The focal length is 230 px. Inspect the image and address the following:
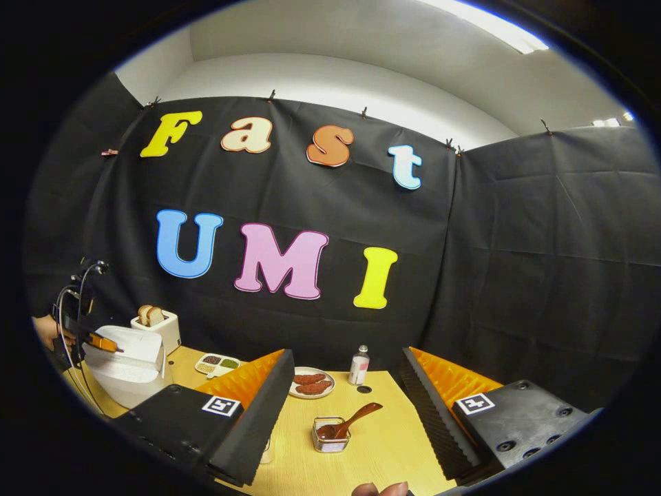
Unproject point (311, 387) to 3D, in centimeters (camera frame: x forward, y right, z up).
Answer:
(61.5, -7.6, -54.2)

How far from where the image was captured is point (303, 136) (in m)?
0.909

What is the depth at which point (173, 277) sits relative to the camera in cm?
77.7

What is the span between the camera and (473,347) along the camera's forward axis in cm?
70.6

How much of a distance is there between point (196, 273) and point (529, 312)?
1.350m

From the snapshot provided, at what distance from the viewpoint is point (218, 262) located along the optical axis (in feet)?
2.710

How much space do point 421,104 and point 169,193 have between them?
1.769 m

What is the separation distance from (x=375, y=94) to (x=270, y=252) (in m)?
1.402

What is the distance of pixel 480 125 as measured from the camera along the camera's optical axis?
1344 mm

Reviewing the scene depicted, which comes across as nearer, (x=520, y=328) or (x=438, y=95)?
(x=520, y=328)

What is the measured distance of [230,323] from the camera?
2.709 feet

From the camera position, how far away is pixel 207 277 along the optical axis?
815 mm

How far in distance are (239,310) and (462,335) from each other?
0.980 m

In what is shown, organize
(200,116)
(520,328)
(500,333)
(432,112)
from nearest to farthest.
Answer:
(520,328) < (500,333) < (200,116) < (432,112)

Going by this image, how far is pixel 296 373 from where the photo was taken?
27.59 inches

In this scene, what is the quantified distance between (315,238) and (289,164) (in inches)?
15.10

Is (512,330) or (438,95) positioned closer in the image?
(512,330)

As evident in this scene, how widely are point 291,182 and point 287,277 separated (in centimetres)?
44.4

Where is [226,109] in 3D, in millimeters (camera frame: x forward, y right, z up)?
(817, -546, 798)

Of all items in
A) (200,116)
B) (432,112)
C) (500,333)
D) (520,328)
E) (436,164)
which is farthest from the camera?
(432,112)

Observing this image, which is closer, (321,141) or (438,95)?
(321,141)

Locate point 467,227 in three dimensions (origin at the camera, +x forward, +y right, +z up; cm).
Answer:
(94.6, 68.3, 12.0)

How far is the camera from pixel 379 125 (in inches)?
39.99
